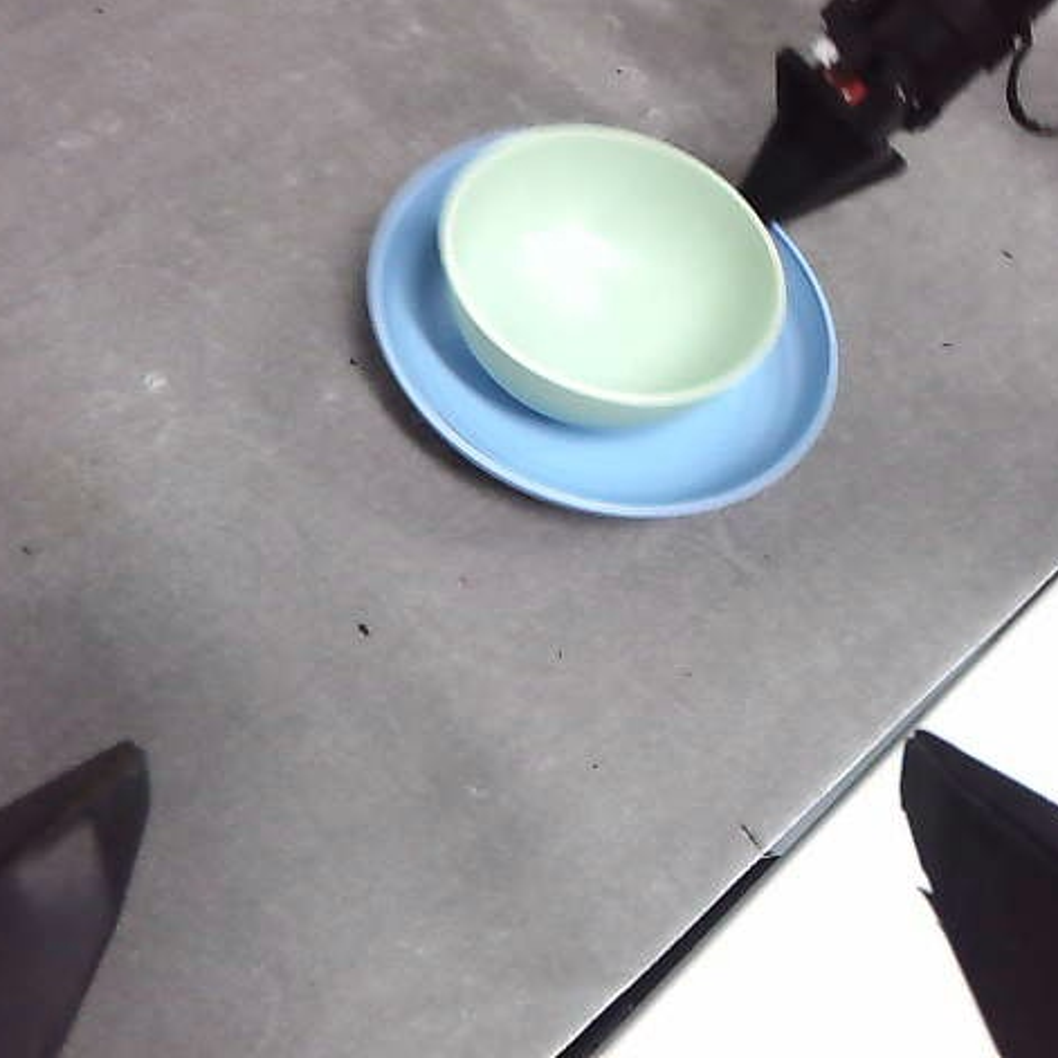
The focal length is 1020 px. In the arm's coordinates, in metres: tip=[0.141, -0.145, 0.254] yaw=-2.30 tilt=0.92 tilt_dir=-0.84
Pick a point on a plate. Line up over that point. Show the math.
Plate: pixel (704, 452)
Where the gripper would land: (431, 1006)
Gap right in the image ≈ 0.105 m
Gap up in the image ≈ 0.211 m
Image right, in the arm's axes = (cos(yaw), sin(yaw)) = (cos(-2.30), sin(-2.30)) = (-0.666, -0.746)
Image up, in the arm's axes = (-sin(yaw), cos(yaw)) = (0.746, -0.666)
Move = gap right × image right + gap up × image up = 0.105 × (-0.666, -0.746) + 0.211 × (0.746, -0.666) = (0.087, -0.219) m
Target = tip + move = (0.141, -0.145) + (0.087, -0.219) = (0.228, -0.364) m
Length of the move = √(0.087² + (-0.219)²) = 0.236 m
Lined up to begin with (within 0.02 m)? 0.236 ≥ 0.02, so no
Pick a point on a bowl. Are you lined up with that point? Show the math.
Bowl: pixel (614, 270)
Where the gripper would land: (431, 1006)
Gap right in the image ≈ 0.072 m
Gap up in the image ≈ 0.311 m
Image right, in the arm's axes = (cos(yaw), sin(yaw)) = (cos(-2.30), sin(-2.30)) = (-0.666, -0.746)
Image up, in the arm's axes = (-sin(yaw), cos(yaw)) = (0.746, -0.666)
Move = gap right × image right + gap up × image up = 0.072 × (-0.666, -0.746) + 0.311 × (0.746, -0.666) = (0.184, -0.261) m
Target = tip + move = (0.141, -0.145) + (0.184, -0.261) = (0.325, -0.406) m
Length of the move = √(0.184² + (-0.261)²) = 0.319 m
Lined up (within 0.02 m)? 0.319 ≥ 0.02, so no
